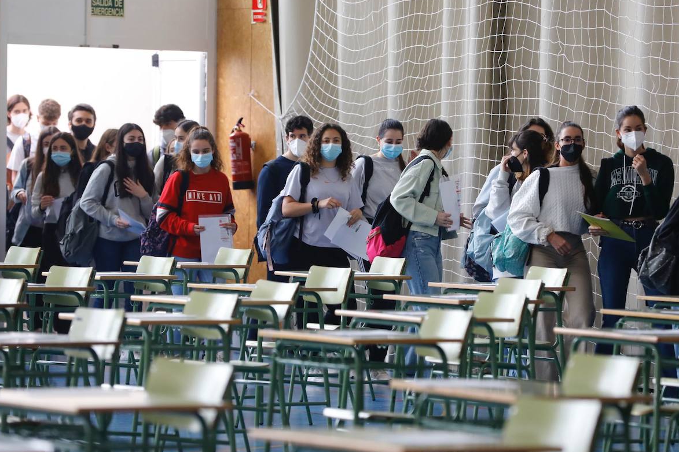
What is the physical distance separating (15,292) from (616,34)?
724cm

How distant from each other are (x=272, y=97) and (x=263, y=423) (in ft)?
36.5

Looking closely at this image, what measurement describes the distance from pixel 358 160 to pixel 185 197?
1.49m

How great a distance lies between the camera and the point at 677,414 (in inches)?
389

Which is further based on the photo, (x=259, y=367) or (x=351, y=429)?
(x=259, y=367)

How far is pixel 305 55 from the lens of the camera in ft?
76.2

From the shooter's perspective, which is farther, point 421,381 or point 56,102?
point 56,102

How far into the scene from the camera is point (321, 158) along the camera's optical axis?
1712 centimetres

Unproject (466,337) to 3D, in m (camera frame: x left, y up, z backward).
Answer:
(-0.53, -0.46, -9.91)

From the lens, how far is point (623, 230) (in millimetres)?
14714

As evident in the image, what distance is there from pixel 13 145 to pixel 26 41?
1112mm

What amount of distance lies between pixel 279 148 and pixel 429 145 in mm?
7116

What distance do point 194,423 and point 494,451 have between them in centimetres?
180

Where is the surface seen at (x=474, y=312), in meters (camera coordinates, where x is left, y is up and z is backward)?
(-0.66, -0.43, -11.69)

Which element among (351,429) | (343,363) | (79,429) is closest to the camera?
(351,429)

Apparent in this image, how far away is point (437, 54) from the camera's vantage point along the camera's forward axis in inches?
816

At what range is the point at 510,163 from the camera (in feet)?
53.6

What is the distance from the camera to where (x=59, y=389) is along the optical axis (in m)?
7.49

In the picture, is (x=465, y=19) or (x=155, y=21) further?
(x=155, y=21)

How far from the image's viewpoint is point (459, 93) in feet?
66.0

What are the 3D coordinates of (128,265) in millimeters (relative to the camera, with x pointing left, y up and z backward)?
(1733, -320, -19575)

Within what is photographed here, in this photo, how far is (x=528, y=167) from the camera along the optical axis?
16.1 meters

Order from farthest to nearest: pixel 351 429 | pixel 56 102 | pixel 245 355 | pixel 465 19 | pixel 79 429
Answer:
pixel 56 102, pixel 465 19, pixel 245 355, pixel 79 429, pixel 351 429
